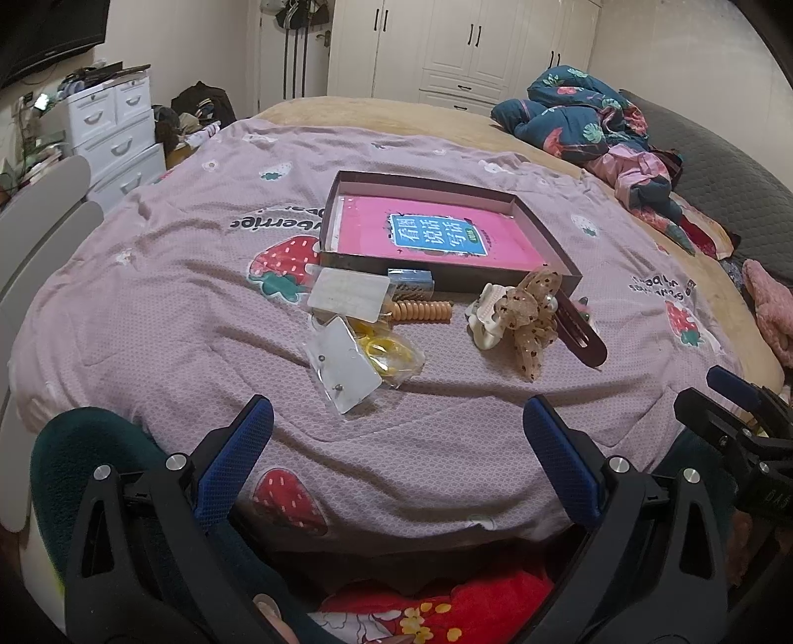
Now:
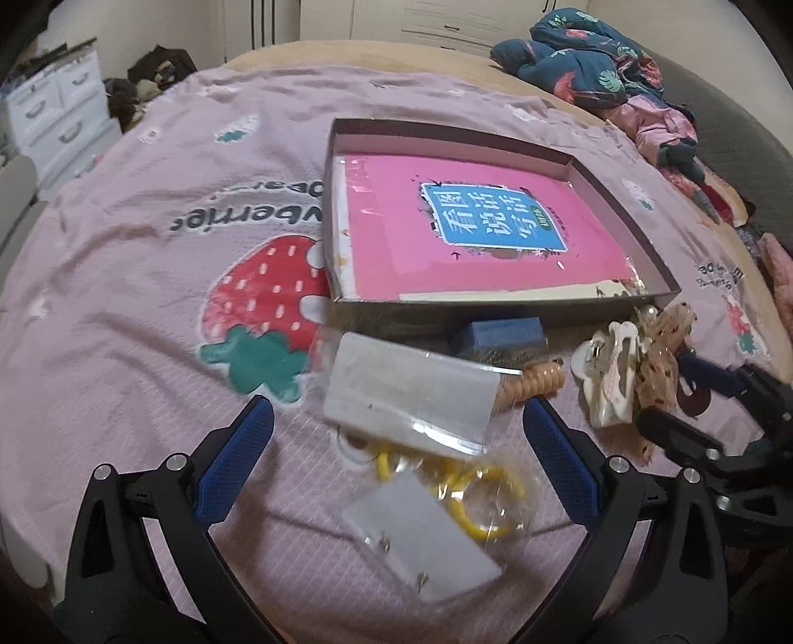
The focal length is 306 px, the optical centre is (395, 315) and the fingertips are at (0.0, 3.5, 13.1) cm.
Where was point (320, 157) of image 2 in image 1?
[327, 194]
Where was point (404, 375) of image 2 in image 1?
[348, 283]
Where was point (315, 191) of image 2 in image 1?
[321, 214]
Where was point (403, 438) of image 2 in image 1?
[343, 312]
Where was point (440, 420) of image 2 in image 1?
[361, 302]
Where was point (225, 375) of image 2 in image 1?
[260, 286]
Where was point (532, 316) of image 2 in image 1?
[427, 270]
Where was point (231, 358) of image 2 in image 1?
[264, 281]
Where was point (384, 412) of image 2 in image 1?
[336, 300]
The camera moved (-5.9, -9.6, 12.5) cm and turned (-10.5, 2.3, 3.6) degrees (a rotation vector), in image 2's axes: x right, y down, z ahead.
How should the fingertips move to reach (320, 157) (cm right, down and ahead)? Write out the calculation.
Same point in image 1: (327, 194)
Lens distortion: too large to triangulate
Depth by eye ~ 25.0 cm
Right of the camera ~ -6.9 cm
Down from the camera ~ -14.6 cm
From the fingertips = (right, down, depth) - fingertips = (-6.9, -14.6, 25.0) - (0.0, 3.5, 13.1) = (-6.9, -18.1, 11.9) cm
Between the fingers? no
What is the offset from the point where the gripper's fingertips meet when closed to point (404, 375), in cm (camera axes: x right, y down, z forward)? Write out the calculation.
Same point in image 1: (348, 283)
Lens distortion: small
Without the rotation = (348, 283) rotated by (10.5, -2.3, -3.6) degrees = (330, 228)
Disparity in y = 228 - 375 = -147 px
Pixels from centre = 228 - 315 = -87 px
Depth = (focal length * move down - pixels from centre * move ahead) / disparity = (306 * (-9.6) - (-87) * 12.5) / (-147) = (-2937.6 - (-1087.5)) / (-147) = -1850.1 / (-147) = 12.6 cm
Right of the camera = (x - centre x) * depth / focal length = (404 - 395) * 12.6 / 306 = 0.4 cm
Down from the camera = (y - centre y) * depth / focal length = (375 - 315) * 12.6 / 306 = 2.5 cm
From the fingertips = (right, down, depth) - fingertips = (0.4, 2.5, 12.6) - (0.0, 3.5, 13.1) = (0.4, -1.0, -0.5) cm
Between the fingers? maybe
